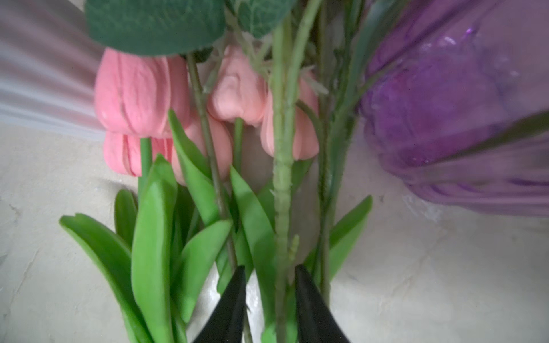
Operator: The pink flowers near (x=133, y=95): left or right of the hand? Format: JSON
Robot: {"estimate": "left"}
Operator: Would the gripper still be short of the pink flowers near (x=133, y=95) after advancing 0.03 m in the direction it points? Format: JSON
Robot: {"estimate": false}
